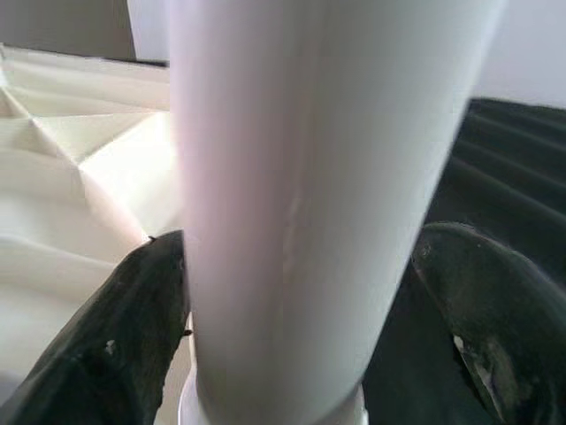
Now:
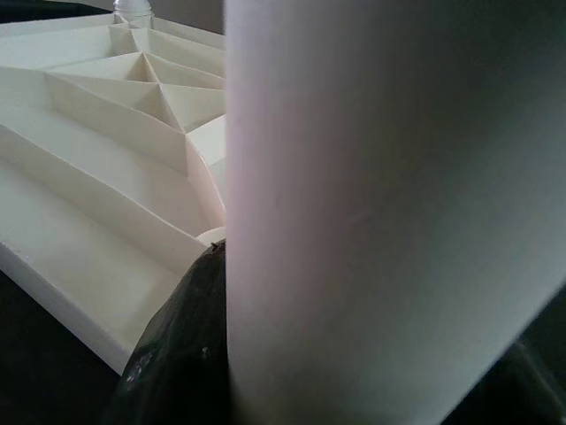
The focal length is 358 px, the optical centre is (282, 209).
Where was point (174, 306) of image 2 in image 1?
on the gripper
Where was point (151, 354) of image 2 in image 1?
on the gripper
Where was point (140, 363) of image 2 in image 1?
on the gripper
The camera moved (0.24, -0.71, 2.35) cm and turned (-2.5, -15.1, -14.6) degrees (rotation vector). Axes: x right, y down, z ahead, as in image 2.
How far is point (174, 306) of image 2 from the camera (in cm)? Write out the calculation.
In image 1: it moves with the camera, so can't triangulate
Estimated depth ~ 6.1 cm
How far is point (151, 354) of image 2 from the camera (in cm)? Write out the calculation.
In image 1: it moves with the camera, so can't triangulate
Estimated depth ~ 5.7 cm
